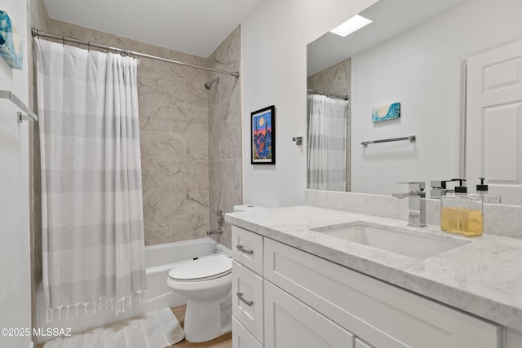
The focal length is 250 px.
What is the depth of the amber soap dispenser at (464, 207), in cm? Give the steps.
Edge pixels: (461, 179), (461, 235)
Actual span ≈ 19.2 cm
Span in the image = 235 - 179 = 56 px
Distance = focal length * actual span / span in the image = 250 * 19.2 / 56 = 85.7 cm
